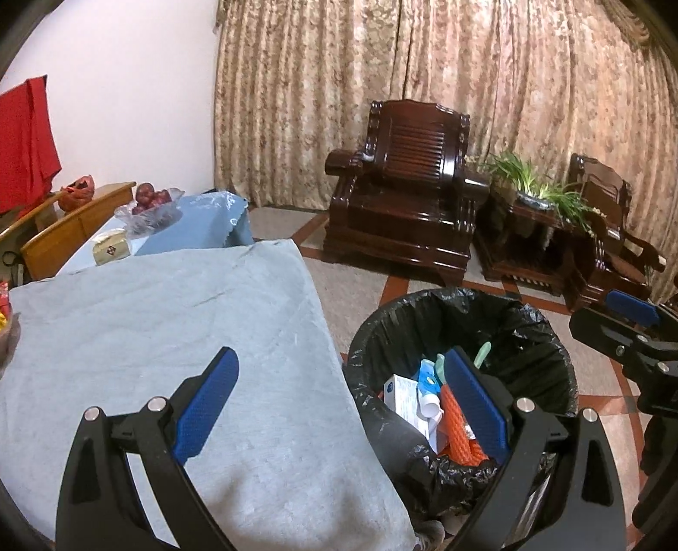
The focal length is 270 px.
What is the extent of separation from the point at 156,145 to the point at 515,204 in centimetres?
254.7

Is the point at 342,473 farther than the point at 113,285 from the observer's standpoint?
No

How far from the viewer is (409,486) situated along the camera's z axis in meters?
0.188

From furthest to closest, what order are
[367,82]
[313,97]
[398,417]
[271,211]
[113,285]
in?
1. [271,211]
2. [313,97]
3. [367,82]
4. [113,285]
5. [398,417]

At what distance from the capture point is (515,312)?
0.376m

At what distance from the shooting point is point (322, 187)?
7.256ft

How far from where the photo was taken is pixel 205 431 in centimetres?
7.2

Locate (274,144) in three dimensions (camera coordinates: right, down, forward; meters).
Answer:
(-0.565, -1.153, 2.085)

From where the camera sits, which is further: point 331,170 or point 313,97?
point 313,97

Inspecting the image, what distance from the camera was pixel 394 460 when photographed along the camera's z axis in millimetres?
199

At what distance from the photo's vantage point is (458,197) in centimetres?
124.7

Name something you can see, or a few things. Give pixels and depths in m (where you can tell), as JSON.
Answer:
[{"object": "dark wooden armchair", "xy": [405, 190], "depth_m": 1.727}, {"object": "small box", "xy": [111, 248]}, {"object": "grey-blue cloth", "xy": [167, 320], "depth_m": 0.379}, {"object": "fruit bowl", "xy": [153, 212], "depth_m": 0.645}, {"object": "plant", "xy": [530, 190], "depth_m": 1.234}]

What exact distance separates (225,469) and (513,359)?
442 millimetres

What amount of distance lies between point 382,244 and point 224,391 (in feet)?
4.309

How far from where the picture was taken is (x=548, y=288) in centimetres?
138.9

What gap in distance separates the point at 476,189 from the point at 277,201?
177.6 cm

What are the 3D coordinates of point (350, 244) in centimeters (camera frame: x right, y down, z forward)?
(6.3, -16.7, 143.3)

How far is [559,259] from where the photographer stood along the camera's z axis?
4.407 ft
